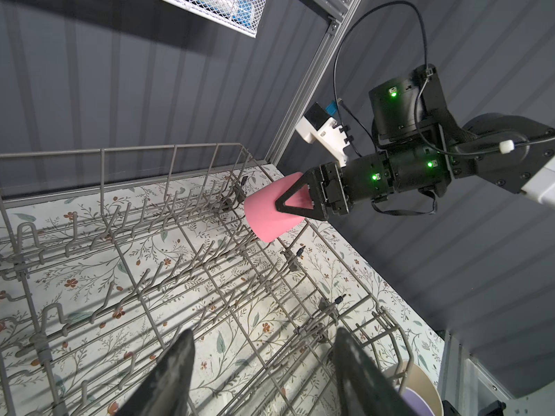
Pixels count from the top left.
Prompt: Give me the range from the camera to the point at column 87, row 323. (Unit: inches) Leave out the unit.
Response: 12.2

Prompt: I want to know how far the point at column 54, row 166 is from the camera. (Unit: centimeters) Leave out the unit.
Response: 40.1

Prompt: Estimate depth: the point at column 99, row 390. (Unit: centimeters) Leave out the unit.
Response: 27.4

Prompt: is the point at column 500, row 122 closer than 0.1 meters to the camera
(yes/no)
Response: No

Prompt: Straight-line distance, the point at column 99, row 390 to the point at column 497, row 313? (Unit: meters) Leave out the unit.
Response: 0.813

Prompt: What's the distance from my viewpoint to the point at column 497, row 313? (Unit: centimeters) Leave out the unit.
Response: 59.3

